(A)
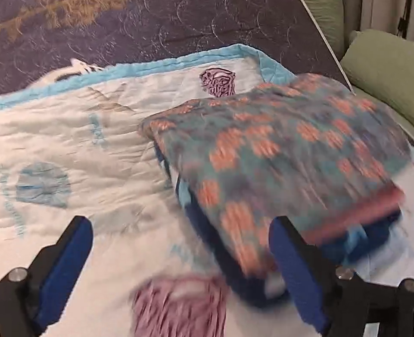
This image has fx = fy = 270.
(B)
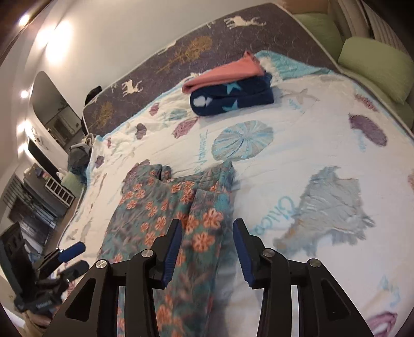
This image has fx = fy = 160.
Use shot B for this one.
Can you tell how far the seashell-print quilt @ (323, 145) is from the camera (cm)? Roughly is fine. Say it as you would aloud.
eighteen centimetres
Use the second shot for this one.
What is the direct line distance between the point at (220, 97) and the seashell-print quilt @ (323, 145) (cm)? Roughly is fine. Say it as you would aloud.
twenty-six centimetres
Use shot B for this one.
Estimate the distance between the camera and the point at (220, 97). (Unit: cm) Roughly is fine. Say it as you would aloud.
thirty-five centimetres
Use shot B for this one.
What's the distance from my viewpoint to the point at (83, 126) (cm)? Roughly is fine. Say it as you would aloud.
one hundred seventeen centimetres
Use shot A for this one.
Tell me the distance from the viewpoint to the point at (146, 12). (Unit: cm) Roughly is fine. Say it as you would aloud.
sixty centimetres
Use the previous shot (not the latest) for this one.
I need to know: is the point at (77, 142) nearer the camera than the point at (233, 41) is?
yes
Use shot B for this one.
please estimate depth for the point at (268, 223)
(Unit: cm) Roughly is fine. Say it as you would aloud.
fourteen centimetres
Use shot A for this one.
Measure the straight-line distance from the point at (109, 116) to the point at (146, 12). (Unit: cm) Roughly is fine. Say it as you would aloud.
thirty-five centimetres
